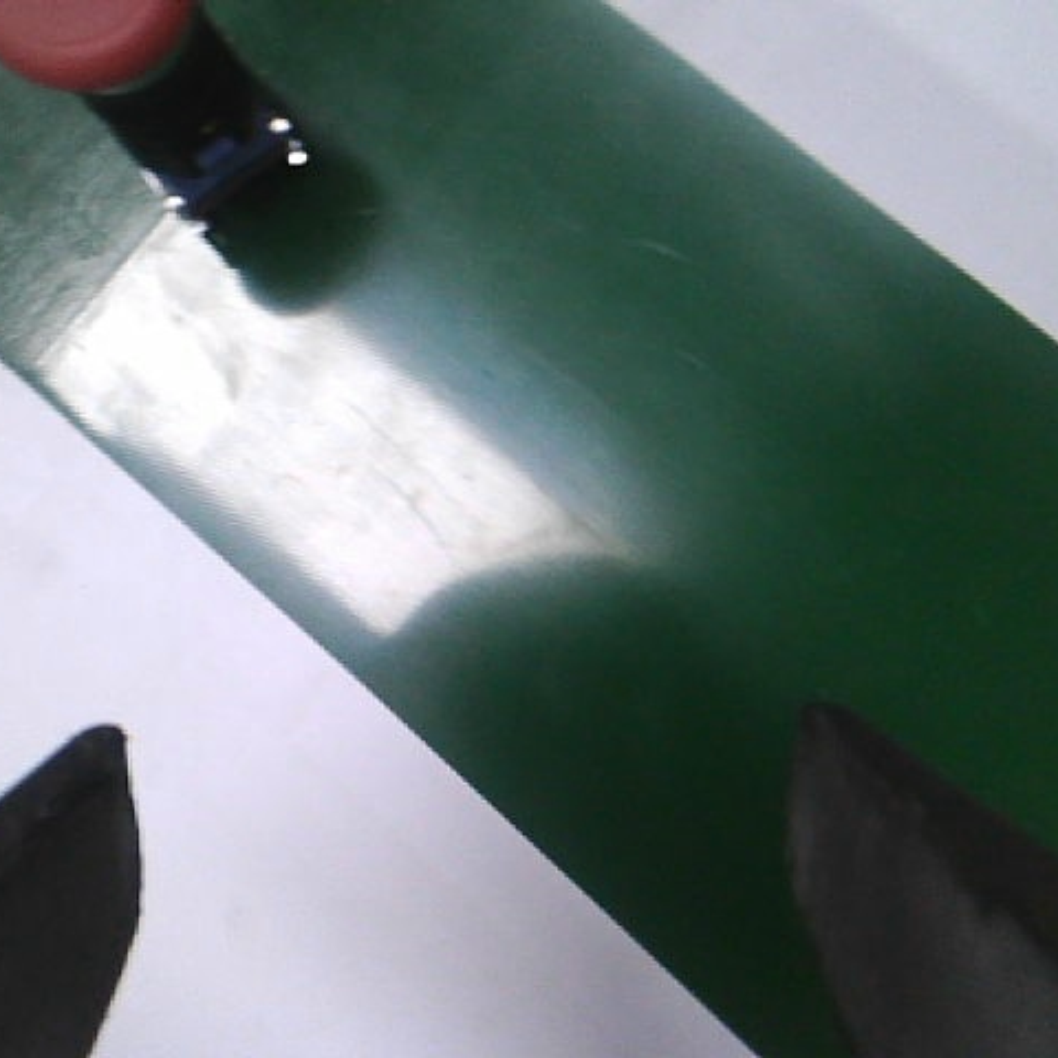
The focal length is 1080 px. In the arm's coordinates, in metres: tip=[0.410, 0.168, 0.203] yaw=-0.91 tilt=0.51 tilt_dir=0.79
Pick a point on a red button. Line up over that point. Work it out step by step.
Red button: at (78, 45)
Where the gripper would land: (518, 732)
Offset right in the image ≈ -0.059 m
Offset up in the image ≈ 0.107 m
Image right, in the arm's axes = (cos(yaw), sin(yaw)) = (cos(-0.91), sin(-0.91)) = (0.614, -0.790)
Image up, in the arm's axes = (-sin(yaw), cos(yaw)) = (0.790, 0.614)
Move = offset right × image right + offset up × image up = -0.059 × (0.614, -0.790) + 0.107 × (0.790, 0.614) = (0.048, 0.112) m
Target = tip + move = (0.410, 0.168) + (0.048, 0.112) = (0.458, 0.280) m
Length of the move = √(0.048² + 0.112²) = 0.122 m
Lined up already (within 0.02 m)? 0.122 ≥ 0.02, so no
